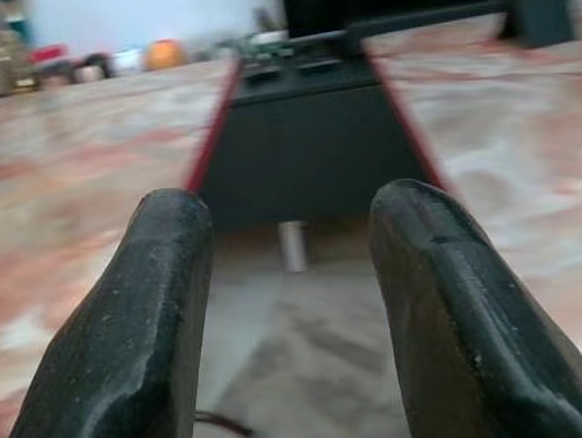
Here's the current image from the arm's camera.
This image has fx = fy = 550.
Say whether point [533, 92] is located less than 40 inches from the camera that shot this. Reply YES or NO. YES
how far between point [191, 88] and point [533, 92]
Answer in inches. About 17.2 inches apart.
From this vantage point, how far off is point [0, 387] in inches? About 10.4 inches.
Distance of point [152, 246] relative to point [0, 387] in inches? 9.4 inches
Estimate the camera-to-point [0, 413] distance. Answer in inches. Roughly 9.8 inches.
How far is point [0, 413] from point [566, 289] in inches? Around 10.7 inches.
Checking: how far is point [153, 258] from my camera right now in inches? Maybe 2.8 inches.
